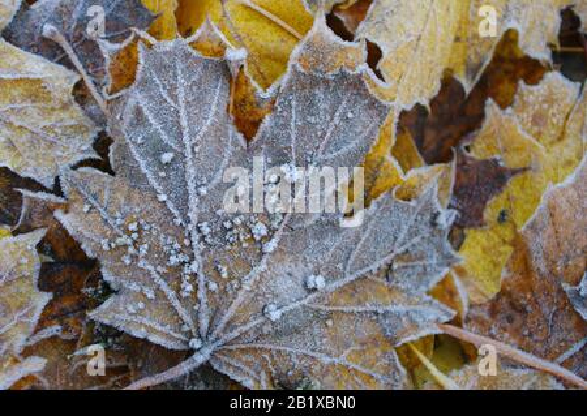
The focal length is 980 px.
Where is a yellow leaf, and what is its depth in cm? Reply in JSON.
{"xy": [522, 146], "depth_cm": 32.9}
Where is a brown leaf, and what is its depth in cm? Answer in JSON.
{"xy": [468, 106], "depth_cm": 35.2}
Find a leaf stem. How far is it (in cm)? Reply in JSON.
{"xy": [76, 63], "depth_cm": 31.4}
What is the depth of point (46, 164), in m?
0.302
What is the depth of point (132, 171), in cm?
28.9
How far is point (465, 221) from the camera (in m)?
0.331
